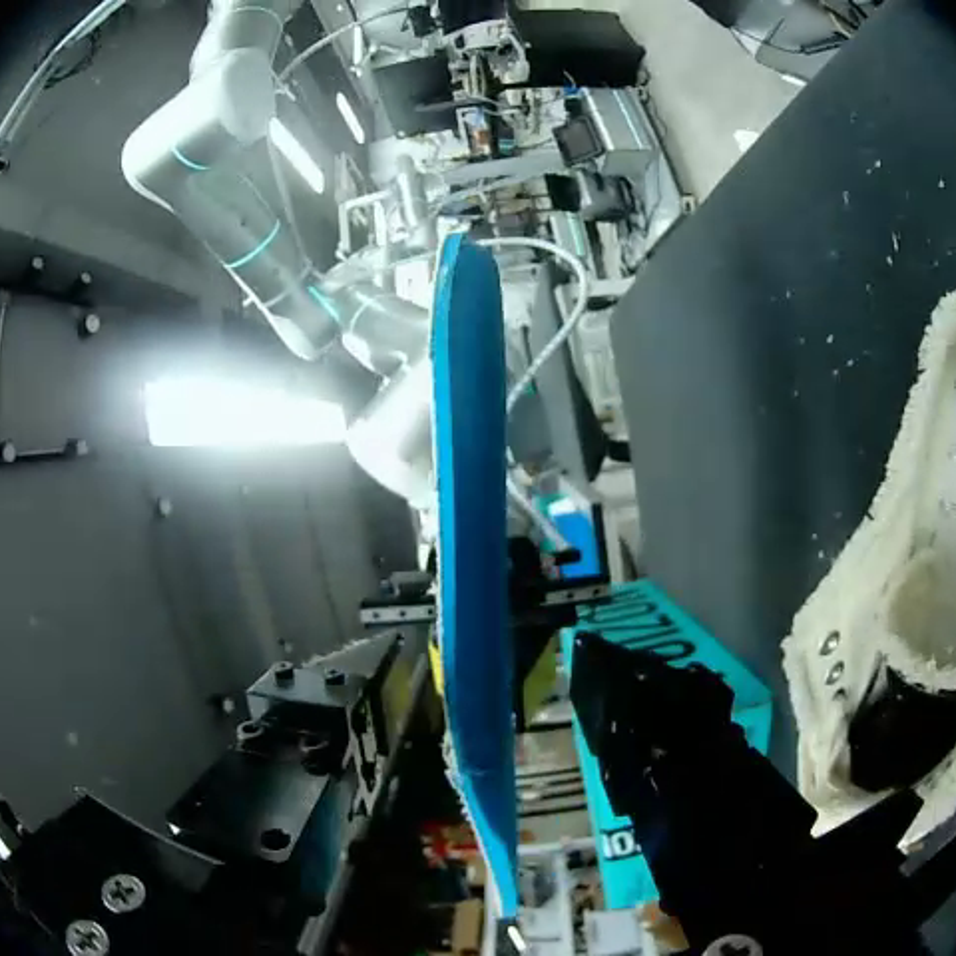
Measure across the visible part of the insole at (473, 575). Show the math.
True size ≈ 1.3 cm
Edges: (439, 576), (507, 575)
Apparent size = sqrt((507 - 439)^2 + (576 - 575)^2) = 68 px
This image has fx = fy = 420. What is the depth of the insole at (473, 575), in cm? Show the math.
Distance = focal length * true size / apparent size = 420 * 1.3 / 68 = 8.0 cm
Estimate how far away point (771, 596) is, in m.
0.272
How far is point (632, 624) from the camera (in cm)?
49.7
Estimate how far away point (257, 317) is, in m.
3.098
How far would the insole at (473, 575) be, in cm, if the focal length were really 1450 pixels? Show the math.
Distance = focal length * true size / apparent size = 1450 * 1.3 / 68 = 27.7 cm
